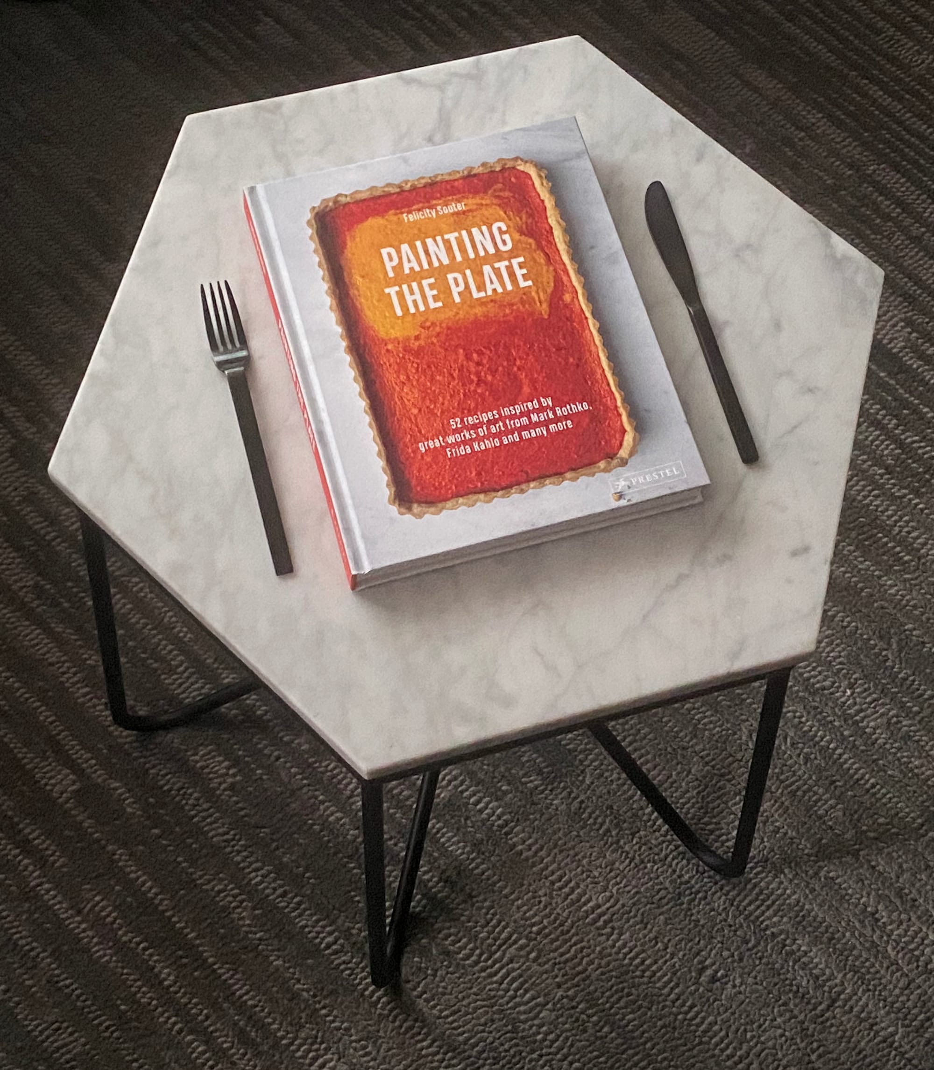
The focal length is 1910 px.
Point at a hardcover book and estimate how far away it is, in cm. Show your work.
Location: (469, 350)
Endpoints: (359, 164), (575, 530)
Size in the image = √((575 − 359)² + (530 − 164)²) = 425 px
Real size ≈ 24.6 cm
Distance from the camera = focal length × real size ÷ size in the image = 1910 × 24.6 ÷ 425 = 110.6 cm
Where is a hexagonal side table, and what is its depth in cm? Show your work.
Location: (512, 602)
Endpoints: (49, 468), (852, 435)
Size in the image = √((852 − 49)² + (468 − 435)²) = 804 px
Real size ≈ 47.0 cm
Distance from the camera = focal length × real size ÷ size in the image = 1910 × 47.0 ÷ 804 = 111.7 cm
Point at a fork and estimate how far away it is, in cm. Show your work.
Location: (246, 415)
Endpoints: (212, 283), (285, 573)
Size in the image = √((285 − 212)² + (573 − 283)²) = 299 px
Real size ≈ 17.7 cm
Distance from the camera = focal length × real size ÷ size in the image = 1910 × 17.7 ÷ 299 = 113.1 cm
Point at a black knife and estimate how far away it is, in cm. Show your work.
Location: (696, 310)
Endpoints: (649, 186), (752, 462)
Size in the image = √((752 − 649)² + (462 − 186)²) = 295 px
Real size ≈ 18.0 cm
Distance from the camera = focal length × real size ÷ size in the image = 1910 × 18.0 ÷ 295 = 116.5 cm
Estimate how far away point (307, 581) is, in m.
1.091
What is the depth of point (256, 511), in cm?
110.6
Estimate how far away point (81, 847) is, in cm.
146.5
